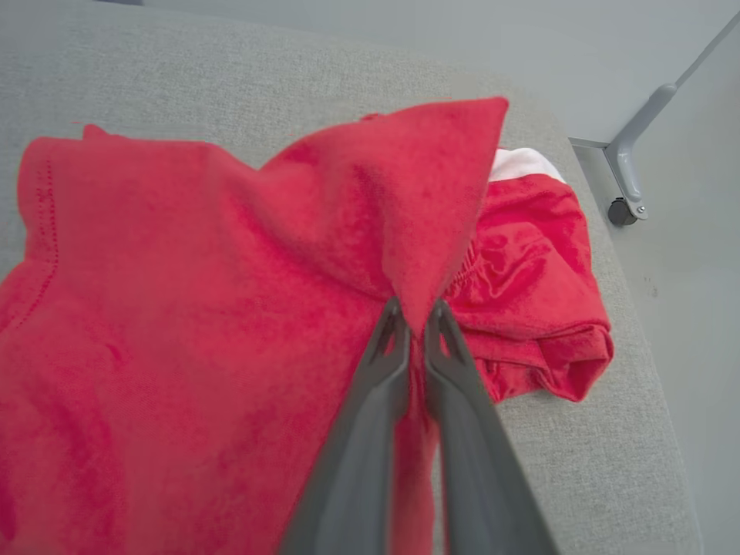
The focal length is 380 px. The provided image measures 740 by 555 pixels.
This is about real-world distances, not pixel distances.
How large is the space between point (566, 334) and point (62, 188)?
0.238 meters

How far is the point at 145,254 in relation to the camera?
6.09 inches

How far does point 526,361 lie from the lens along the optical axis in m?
0.187

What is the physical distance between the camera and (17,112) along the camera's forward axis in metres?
0.225

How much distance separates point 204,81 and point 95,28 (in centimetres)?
10.0

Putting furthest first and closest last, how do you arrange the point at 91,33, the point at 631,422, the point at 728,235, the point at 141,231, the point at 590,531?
the point at 728,235 > the point at 91,33 > the point at 631,422 > the point at 590,531 > the point at 141,231

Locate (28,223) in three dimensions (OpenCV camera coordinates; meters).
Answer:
(-0.148, -0.024, 0.173)

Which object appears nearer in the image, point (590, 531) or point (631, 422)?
point (590, 531)

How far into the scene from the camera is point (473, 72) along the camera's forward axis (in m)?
0.366

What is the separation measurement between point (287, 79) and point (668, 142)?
1.424 metres

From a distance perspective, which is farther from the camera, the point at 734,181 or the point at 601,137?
the point at 734,181

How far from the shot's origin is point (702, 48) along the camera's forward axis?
62.8 cm

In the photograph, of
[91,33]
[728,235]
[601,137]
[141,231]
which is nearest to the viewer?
[141,231]

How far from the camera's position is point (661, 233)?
97.0cm

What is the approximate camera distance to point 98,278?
0.159 m

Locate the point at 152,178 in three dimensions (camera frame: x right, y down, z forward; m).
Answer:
(-0.089, -0.040, 0.161)

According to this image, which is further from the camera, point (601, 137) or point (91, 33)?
point (601, 137)

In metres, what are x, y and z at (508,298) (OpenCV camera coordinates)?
(0.069, 0.011, 0.184)

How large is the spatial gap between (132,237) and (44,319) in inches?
1.81

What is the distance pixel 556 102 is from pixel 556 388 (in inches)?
28.72

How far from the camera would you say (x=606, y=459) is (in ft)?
0.662

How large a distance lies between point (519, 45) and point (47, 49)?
2.137 feet

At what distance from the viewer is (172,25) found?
307 millimetres
